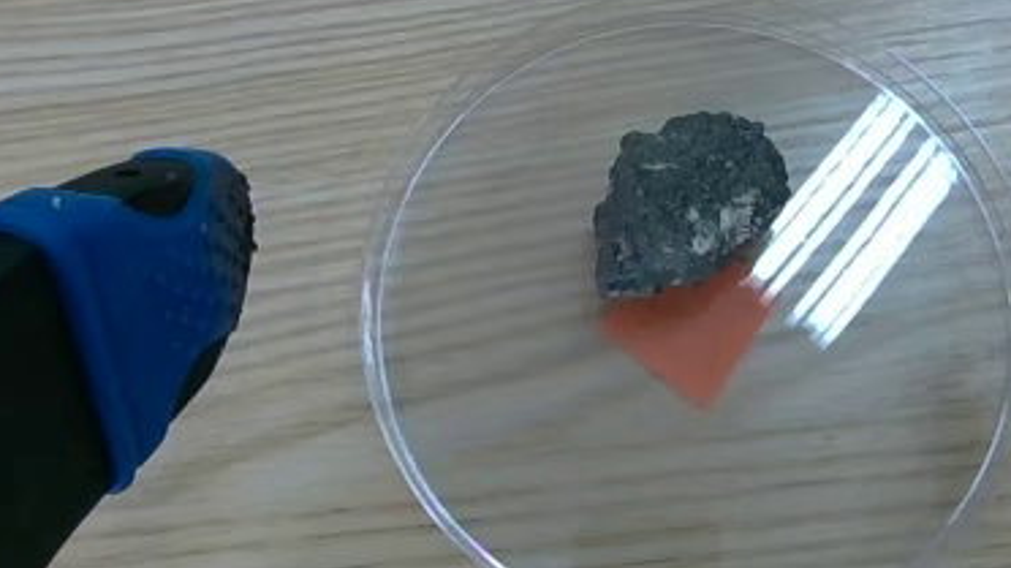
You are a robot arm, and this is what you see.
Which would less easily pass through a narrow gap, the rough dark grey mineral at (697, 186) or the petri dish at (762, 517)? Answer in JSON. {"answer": "the petri dish"}
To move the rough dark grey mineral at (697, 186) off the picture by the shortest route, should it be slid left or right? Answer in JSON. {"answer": "right"}
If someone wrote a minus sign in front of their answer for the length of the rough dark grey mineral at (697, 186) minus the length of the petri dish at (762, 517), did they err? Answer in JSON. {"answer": "no"}
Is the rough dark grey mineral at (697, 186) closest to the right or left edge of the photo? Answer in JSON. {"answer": "right"}
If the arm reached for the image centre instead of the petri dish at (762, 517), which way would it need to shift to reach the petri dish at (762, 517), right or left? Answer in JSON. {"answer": "right"}
